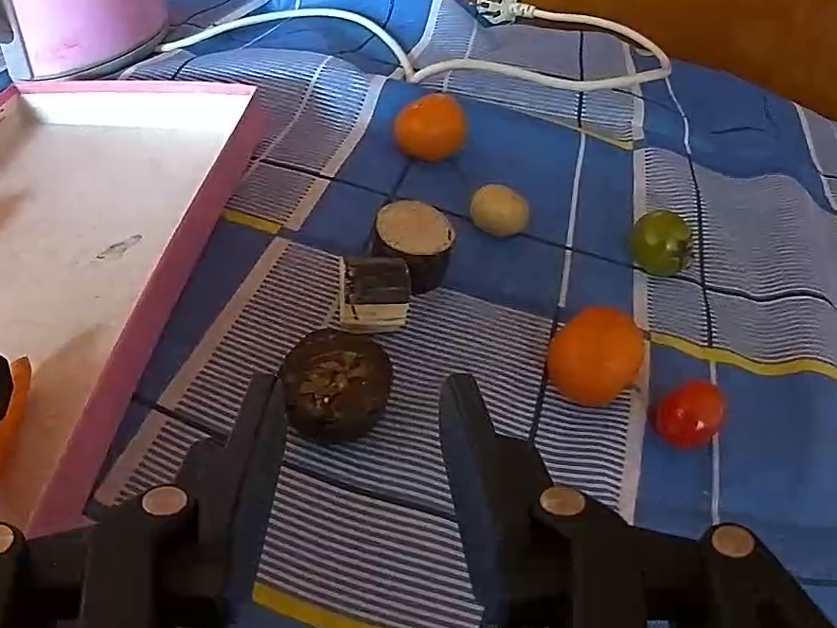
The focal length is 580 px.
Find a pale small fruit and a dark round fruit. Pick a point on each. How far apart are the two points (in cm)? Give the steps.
Pale small fruit: at (500, 208), depth ≈ 27.8 cm
Dark round fruit: at (337, 384), depth ≈ 19.4 cm
Offset in the image plane ≈ 9.9 cm
Depth offset = 27.8 - 19.4 = 8.4 cm
Straight-line distance = √(offset in the image plane² + depth offset²) = √(9.9² + 8.4²) = 13.0 cm
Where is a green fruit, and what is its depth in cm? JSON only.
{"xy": [661, 242], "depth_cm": 25.6}
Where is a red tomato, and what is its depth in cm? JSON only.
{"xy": [689, 412], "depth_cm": 18.7}
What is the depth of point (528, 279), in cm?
26.5
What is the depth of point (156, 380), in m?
0.213
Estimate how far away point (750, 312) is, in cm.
24.7
